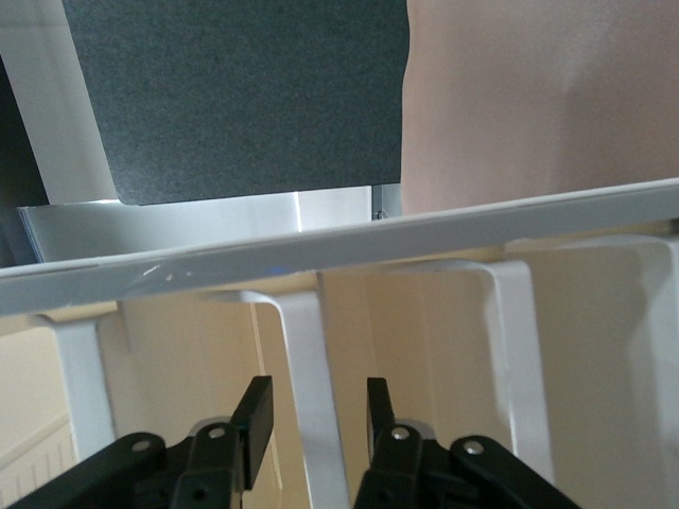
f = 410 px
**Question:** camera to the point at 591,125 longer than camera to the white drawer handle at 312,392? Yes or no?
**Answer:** Yes.

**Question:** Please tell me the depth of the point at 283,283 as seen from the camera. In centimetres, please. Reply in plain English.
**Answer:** The camera sees the point at 283,283 at a depth of 12.5 centimetres.

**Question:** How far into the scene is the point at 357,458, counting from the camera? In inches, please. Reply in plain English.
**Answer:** The depth of the point at 357,458 is 8.5 inches.

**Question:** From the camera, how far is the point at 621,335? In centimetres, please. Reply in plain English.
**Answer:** In this image, the depth of the point at 621,335 is roughly 17.3 centimetres.

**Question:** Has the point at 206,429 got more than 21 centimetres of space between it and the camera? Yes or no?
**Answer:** No.

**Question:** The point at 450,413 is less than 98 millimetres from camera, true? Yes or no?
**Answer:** No.

